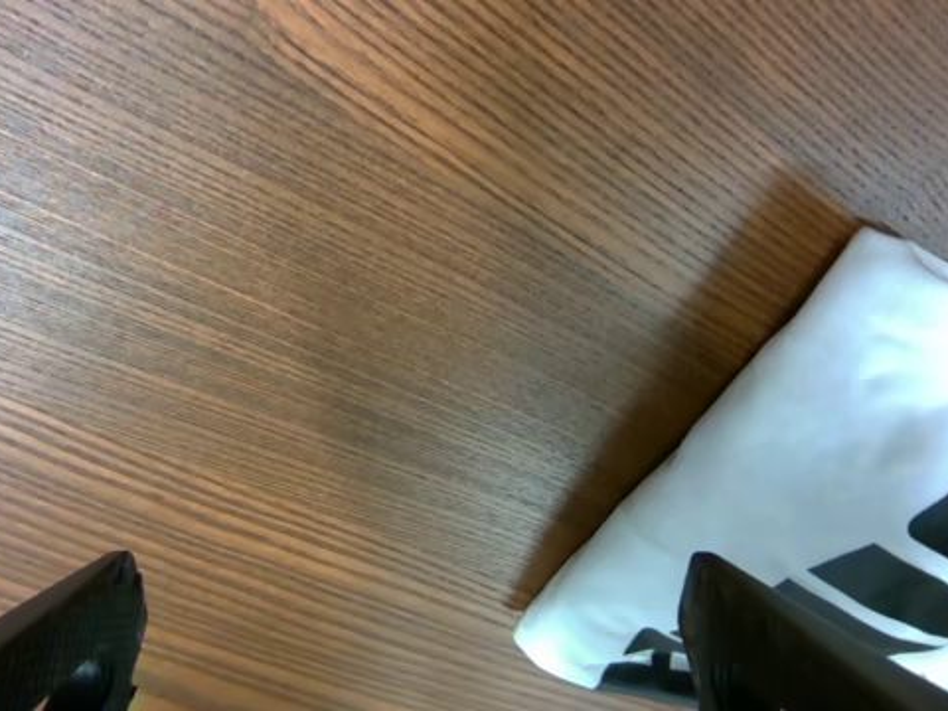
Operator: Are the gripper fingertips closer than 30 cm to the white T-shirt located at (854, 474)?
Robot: yep
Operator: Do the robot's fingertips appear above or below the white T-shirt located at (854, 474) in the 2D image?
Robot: below
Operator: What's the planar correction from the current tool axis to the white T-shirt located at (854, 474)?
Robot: right: 12.7 cm and down: 4.0 cm
